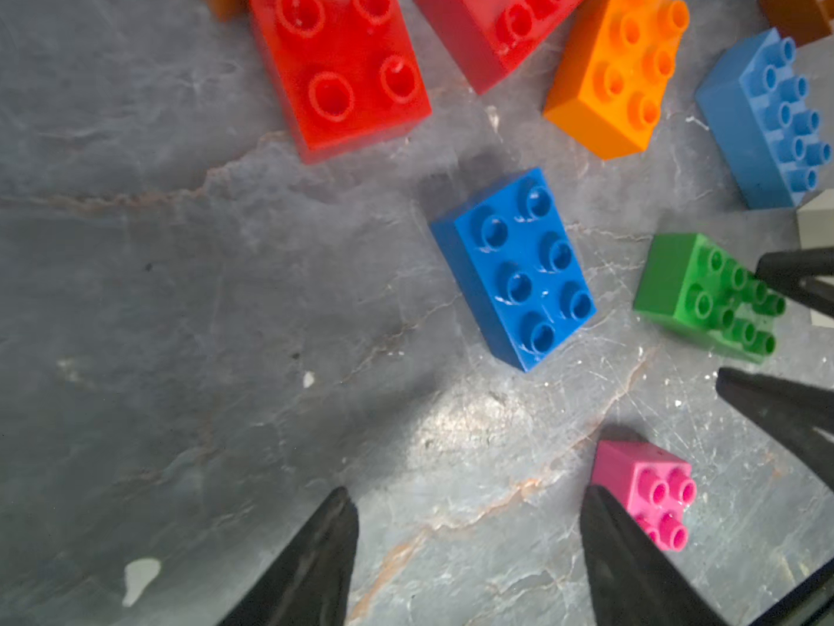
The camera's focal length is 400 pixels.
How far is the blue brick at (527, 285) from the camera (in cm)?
11.0
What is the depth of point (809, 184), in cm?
17.3
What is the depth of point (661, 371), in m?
0.170
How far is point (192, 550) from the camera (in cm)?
9.8
